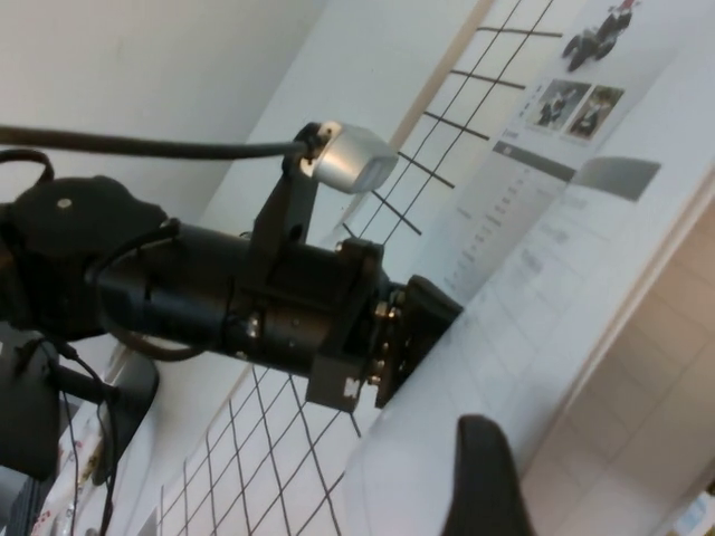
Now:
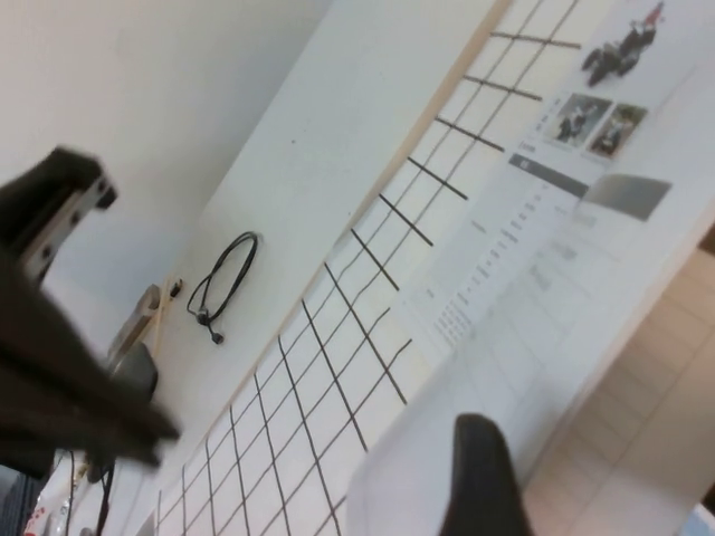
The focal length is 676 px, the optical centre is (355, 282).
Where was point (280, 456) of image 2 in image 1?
[277, 445]
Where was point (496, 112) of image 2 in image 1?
[482, 102]
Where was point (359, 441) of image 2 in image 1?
[353, 429]
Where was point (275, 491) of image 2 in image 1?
[272, 479]
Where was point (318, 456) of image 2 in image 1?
[314, 442]
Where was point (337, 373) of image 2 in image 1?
hidden
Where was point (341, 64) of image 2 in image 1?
[334, 65]
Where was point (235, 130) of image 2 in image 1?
[232, 134]
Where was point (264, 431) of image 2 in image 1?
[262, 422]
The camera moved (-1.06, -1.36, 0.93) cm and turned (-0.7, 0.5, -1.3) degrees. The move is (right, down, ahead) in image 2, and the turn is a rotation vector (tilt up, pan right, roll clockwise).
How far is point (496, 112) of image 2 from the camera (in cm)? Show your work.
Same point in image 1: (482, 102)
Lens distortion: small
Without the rotation = (482, 102) rotated by (0.7, -0.5, 1.3) degrees = (480, 96)
Shift in x = 480 − 496 = -16 px
Pixels from centre = 480 − 355 = 125 px
Depth = (focal length × move right − pixels from centre × move ahead) / shift = (676 × (-1.06) − 125 × 0.93) / (-16) = (-716.56 − 116.25) / (-16) = -832.81 / (-16) = 52.1 cm
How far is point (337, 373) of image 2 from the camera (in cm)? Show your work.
Same point in image 1: hidden, so can't triangulate
Depth ≈ 51.3 cm
